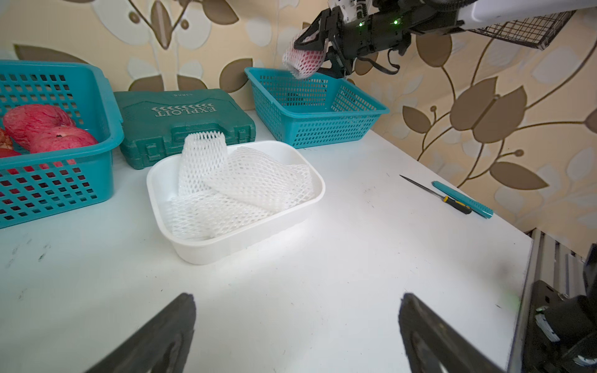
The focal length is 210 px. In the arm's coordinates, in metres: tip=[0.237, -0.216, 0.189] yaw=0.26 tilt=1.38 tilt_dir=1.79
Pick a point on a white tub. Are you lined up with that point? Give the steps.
White tub: pixel (237, 246)
Going straight down, the gripper lands: below the image
Gap right in the image ≈ -0.047 m
Gap up in the image ≈ 0.132 m
Image right, in the arm's axes = (cos(yaw), sin(yaw)) = (cos(0.26), sin(0.26)) = (0.966, 0.257)
Image up, in the arm's axes = (-sin(yaw), cos(yaw)) = (-0.257, 0.966)
Move = gap right · image right + gap up · image up = -0.047 · (0.966, 0.257) + 0.132 · (-0.257, 0.966) = (-0.079, 0.115) m
New position = tip + move = (0.237, -0.216) + (-0.079, 0.115) = (0.158, -0.101) m
Length of the move = √((-0.079)² + 0.115²) = 0.140 m
Lined up (within 0.02 m)? 0.140 ≥ 0.02, so no
